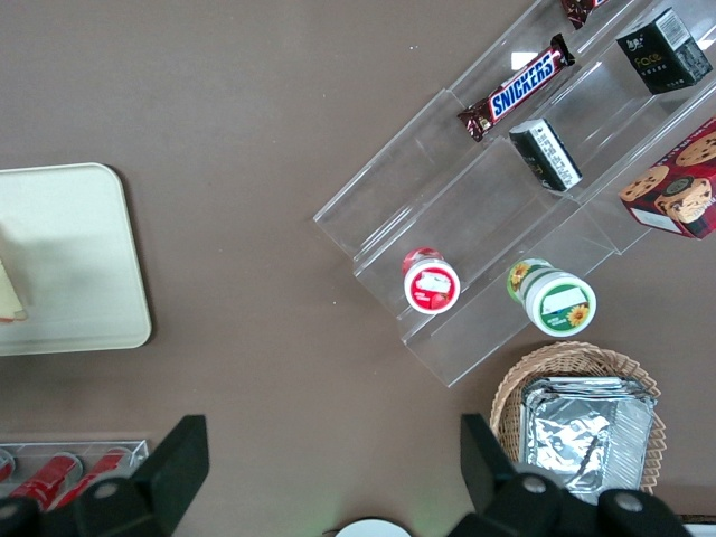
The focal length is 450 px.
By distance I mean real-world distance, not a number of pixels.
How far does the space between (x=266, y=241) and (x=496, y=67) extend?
0.35 m

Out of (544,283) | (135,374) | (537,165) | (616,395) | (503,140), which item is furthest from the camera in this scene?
(135,374)

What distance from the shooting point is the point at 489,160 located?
54.6cm

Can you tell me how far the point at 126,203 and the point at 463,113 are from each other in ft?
1.44

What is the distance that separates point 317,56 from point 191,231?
0.896ft

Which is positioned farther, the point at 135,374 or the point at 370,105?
the point at 135,374

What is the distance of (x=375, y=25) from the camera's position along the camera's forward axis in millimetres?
521

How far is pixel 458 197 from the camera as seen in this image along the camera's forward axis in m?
0.56

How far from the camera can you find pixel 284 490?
681 mm

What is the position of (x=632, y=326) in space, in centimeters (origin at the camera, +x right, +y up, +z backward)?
(35.9, -8.2, -59.9)

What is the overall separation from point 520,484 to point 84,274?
0.66 meters

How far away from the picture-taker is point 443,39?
52.3 cm

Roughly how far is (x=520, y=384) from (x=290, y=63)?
0.51 meters

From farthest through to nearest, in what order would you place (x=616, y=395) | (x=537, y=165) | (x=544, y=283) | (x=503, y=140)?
(x=616, y=395) > (x=503, y=140) > (x=537, y=165) > (x=544, y=283)

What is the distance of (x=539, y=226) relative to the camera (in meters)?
0.55

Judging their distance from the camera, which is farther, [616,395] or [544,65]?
[616,395]

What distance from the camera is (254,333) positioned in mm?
621

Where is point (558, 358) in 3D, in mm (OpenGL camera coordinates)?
(259, -125, -595)

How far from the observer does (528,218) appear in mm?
566

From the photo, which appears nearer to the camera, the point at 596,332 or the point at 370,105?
the point at 370,105

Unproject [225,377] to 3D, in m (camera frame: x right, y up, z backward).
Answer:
(-0.201, -0.162, -0.640)

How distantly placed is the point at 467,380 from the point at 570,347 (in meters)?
0.14

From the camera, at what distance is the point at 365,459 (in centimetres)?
66.2
